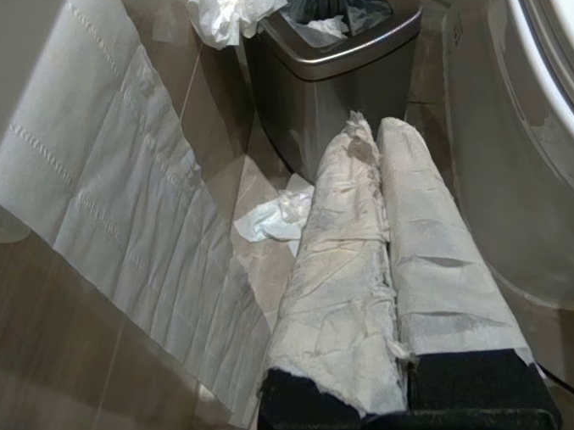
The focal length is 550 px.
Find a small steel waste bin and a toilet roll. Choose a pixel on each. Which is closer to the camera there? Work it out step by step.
Small steel waste bin: at (318, 82), depth ≈ 61.4 cm
Toilet roll: at (9, 106), depth ≈ 17.2 cm
Comparison: 17.2 < 61.4
Answer: toilet roll
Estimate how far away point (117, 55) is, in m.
0.222
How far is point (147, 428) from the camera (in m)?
0.555
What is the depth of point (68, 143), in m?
0.198
